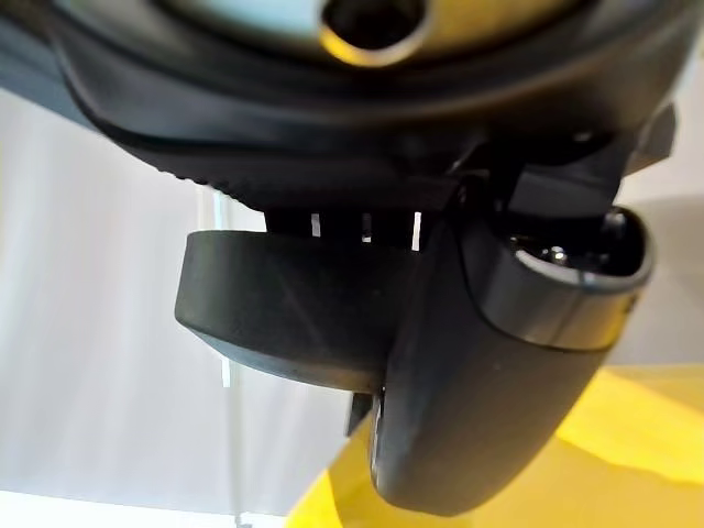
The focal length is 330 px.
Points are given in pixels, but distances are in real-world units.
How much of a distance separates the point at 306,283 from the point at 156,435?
1200 mm

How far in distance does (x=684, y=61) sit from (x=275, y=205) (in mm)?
76

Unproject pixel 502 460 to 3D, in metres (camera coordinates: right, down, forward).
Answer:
(0.031, 0.042, 0.077)

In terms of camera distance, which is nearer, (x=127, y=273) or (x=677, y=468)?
(x=677, y=468)

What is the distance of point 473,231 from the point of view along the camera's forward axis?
61mm

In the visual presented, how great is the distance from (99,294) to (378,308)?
44.19 inches

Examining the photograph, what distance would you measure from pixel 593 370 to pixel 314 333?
60 mm

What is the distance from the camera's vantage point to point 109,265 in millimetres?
906

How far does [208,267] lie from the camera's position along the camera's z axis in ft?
0.31

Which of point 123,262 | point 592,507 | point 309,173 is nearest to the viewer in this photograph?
point 309,173

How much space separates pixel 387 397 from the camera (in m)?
0.08

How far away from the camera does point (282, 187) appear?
0.221 ft

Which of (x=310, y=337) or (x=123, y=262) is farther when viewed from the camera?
(x=123, y=262)

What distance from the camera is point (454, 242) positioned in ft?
0.21

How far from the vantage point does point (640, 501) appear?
0.437ft

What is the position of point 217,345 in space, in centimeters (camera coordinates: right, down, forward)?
(-4.3, 1.9, 9.4)

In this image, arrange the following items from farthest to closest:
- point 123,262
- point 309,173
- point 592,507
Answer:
point 123,262 → point 592,507 → point 309,173

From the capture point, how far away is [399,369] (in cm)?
7.8

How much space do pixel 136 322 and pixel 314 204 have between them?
106.7cm

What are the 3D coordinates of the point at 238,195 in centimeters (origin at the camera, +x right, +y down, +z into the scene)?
(-2.8, -1.8, 7.2)

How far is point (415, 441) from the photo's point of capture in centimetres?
7.9

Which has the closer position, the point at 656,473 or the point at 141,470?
the point at 656,473

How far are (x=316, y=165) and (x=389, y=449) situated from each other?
0.230ft
